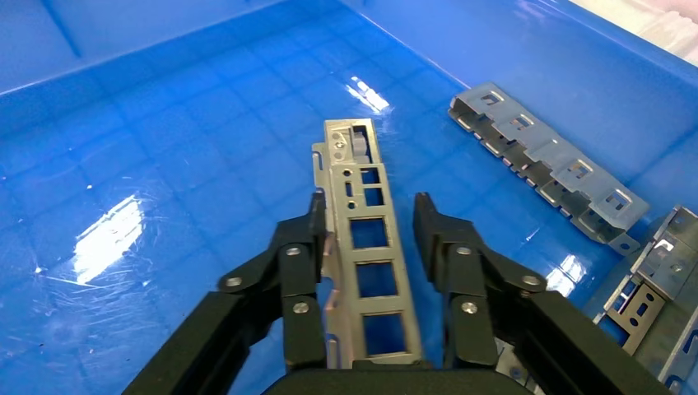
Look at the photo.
### Compute the depth of the tabbed plate seen at [548, 164] in camera coordinates. Give it in inches. Leave out the unit. If something is missing from the image, reply "not visible".
7.4

### Distance of the surface at [435, 63] from the lens in inches? Leave out the unit.
10.0

